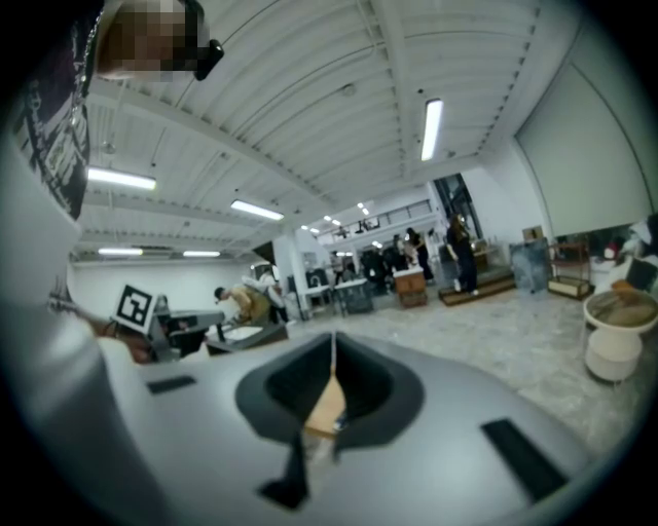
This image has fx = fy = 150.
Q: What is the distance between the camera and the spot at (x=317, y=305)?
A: 4.37 metres or so.
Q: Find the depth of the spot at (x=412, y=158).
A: 2.39 metres or so.
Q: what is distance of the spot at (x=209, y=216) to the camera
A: Maybe 2.68 metres.
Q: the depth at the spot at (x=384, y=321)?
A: I'd estimate 2.74 metres.
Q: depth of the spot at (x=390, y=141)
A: Looks like 2.02 metres.
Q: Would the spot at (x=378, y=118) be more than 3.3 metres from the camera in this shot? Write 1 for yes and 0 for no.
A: 0
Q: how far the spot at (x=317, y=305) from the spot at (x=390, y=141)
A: I get 4.22 metres.
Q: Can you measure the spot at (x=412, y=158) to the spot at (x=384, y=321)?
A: It's about 3.11 metres.
